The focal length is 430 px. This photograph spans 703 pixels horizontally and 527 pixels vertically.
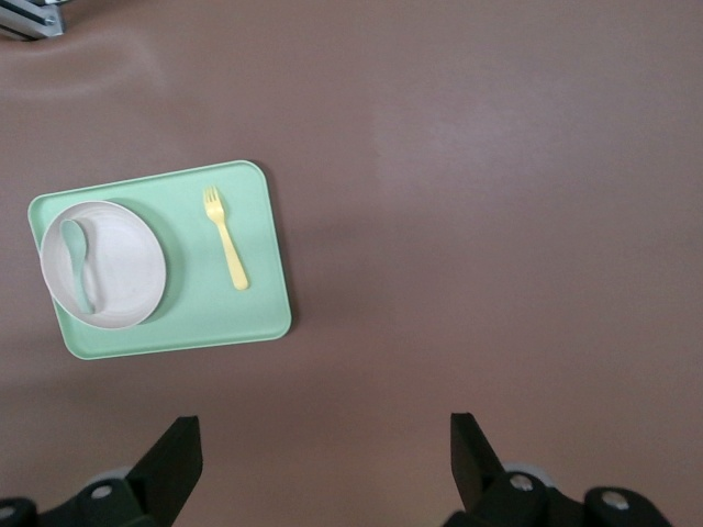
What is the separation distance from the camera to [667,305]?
0.57m

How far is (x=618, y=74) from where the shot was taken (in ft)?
1.72

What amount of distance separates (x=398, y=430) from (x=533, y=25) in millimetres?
592

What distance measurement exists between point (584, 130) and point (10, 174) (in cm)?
82.7

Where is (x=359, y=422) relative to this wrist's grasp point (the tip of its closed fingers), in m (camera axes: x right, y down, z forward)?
(0.019, 0.185, 0.499)

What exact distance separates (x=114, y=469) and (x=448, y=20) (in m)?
0.88

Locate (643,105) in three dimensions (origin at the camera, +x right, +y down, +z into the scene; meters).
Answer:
(0.363, -0.200, 0.529)

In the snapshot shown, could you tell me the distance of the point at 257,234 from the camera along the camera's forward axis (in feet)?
2.02

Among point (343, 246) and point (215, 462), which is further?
point (215, 462)

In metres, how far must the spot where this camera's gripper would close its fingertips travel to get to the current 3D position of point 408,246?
0.45

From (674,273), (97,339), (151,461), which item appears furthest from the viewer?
(97,339)

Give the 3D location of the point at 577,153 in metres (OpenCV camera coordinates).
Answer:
(0.290, -0.146, 0.549)

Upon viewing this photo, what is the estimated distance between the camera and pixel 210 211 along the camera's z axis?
611 millimetres

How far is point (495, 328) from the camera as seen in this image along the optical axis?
1.995 ft

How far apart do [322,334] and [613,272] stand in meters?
0.42

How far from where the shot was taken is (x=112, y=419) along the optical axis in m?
0.71

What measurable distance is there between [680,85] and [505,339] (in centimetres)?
38.8

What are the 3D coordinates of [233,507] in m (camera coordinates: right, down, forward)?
(-0.207, 0.416, 0.722)

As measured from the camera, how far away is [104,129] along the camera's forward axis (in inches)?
24.08

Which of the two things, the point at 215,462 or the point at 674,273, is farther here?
the point at 215,462

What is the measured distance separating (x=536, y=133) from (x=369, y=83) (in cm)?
22.7

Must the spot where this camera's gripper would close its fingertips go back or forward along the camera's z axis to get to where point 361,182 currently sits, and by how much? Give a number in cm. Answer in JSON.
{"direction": "forward", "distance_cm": 42.4}

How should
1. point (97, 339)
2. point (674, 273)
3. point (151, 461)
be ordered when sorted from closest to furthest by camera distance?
1. point (151, 461)
2. point (674, 273)
3. point (97, 339)

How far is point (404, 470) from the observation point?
671 mm

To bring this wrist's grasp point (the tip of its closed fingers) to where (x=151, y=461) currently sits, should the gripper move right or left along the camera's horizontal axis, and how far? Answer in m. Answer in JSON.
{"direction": "left", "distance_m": 0.046}

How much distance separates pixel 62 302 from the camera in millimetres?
642

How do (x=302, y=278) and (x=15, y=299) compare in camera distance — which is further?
(x=15, y=299)
